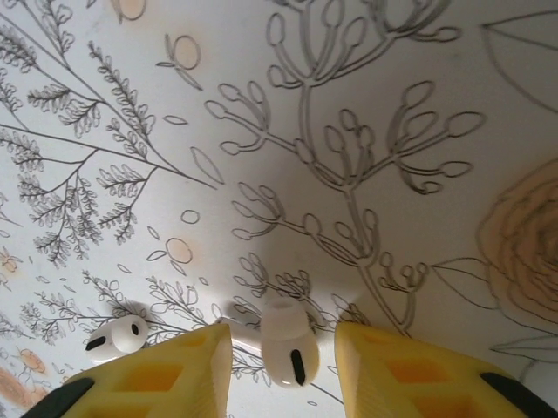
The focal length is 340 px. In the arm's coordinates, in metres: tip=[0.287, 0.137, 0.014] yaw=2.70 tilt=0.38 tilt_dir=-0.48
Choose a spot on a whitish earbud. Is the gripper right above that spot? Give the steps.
Whitish earbud: at (289, 344)
Spot straight below the gripper: (285, 338)
Offset right in the picture ≈ 0.003 m
Offset up in the picture ≈ 0.004 m
Picture right, in the arm's axes = (cos(yaw), sin(yaw)) = (cos(2.70), sin(2.70)) = (-0.904, 0.427)
Picture up, in the arm's axes = (-sin(yaw), cos(yaw)) = (-0.427, -0.904)
Move = offset right × picture right + offset up × picture up = 0.003 × (-0.904, 0.427) + 0.004 × (-0.427, -0.904) = (-0.004, -0.002) m
New position = tip + move = (0.287, 0.137) + (-0.004, -0.002) = (0.283, 0.135) m
Length of the move = √((-0.004)² + (-0.002)²) = 0.004 m
Lined up (within 0.02 m)? 0.004 < 0.02, so yes
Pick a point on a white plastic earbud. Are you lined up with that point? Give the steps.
White plastic earbud: at (120, 337)
Spot straight below the gripper: (285, 338)
Offset right in the picture ≈ -0.059 m
Offset up in the picture ≈ -0.016 m
Picture right, in the arm's axes = (cos(yaw), sin(yaw)) = (cos(2.70), sin(2.70)) = (-0.904, 0.427)
Picture up, in the arm's axes = (-sin(yaw), cos(yaw)) = (-0.427, -0.904)
Move = offset right × picture right + offset up × picture up = -0.059 × (-0.904, 0.427) + (-0.016) × (-0.427, -0.904) = (0.060, -0.011) m
New position = tip + move = (0.287, 0.137) + (0.060, -0.011) = (0.347, 0.126) m
Length of the move = √(0.060² + (-0.011)²) = 0.061 m
Lined up (within 0.02 m)? 0.061 ≥ 0.02, so no
